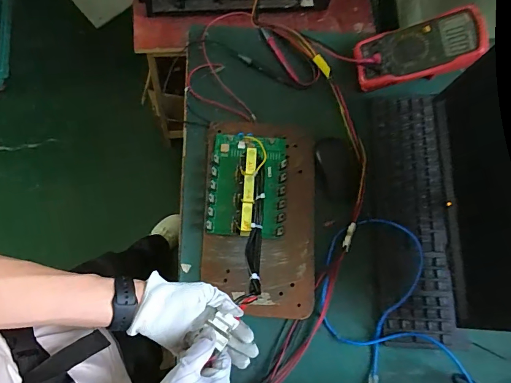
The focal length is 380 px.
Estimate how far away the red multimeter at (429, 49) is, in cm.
66.4
